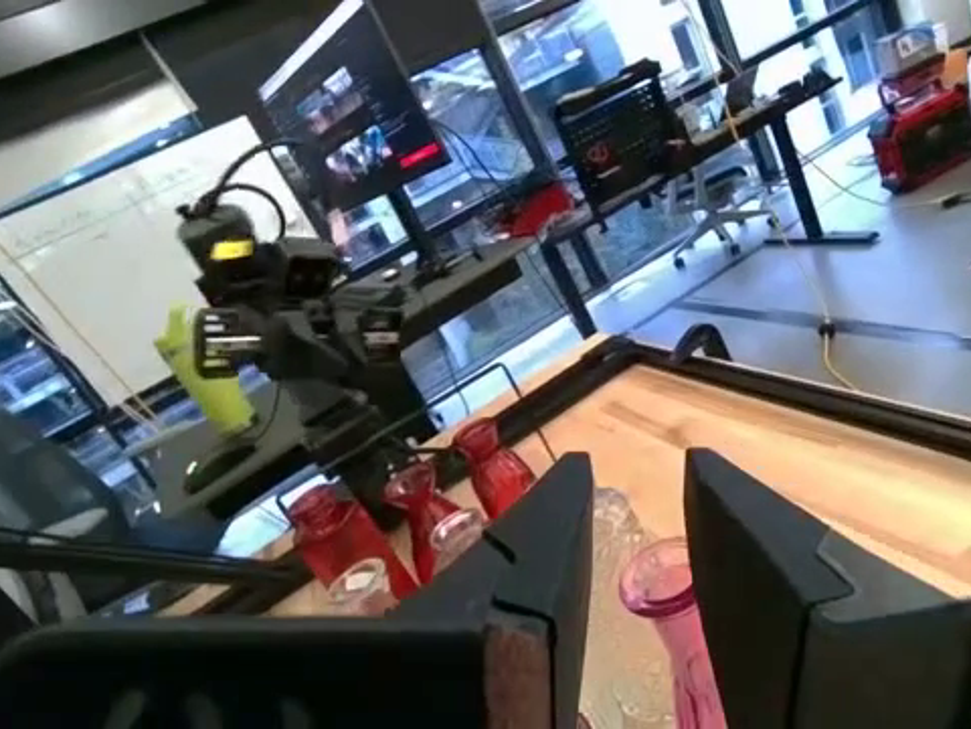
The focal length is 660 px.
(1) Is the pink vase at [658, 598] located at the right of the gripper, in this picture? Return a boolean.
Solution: true
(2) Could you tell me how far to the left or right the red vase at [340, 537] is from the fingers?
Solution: left: 17.5cm
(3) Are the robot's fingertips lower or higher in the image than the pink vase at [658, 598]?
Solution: higher
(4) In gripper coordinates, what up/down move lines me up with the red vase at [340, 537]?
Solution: down: 21.8cm
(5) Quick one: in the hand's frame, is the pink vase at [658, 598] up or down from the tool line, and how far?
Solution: down: 9.5cm
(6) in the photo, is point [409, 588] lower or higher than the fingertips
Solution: lower
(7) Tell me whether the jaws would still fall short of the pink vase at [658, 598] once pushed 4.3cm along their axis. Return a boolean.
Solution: true
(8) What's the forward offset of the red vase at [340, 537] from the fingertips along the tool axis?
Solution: 29.1cm
